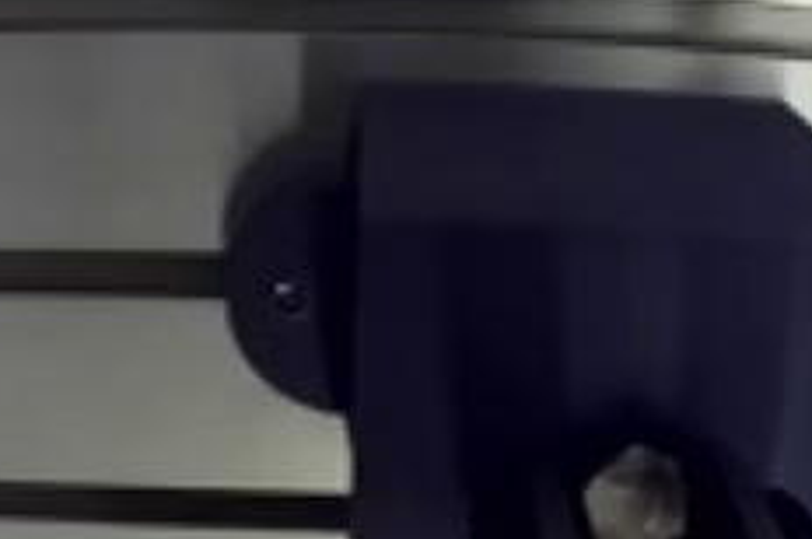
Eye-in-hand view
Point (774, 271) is 69 mm above the table.
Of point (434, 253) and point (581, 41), point (434, 253) is higher.
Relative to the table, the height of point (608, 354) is 70 mm.
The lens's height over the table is 223 mm.
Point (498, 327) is 70 mm above the table.
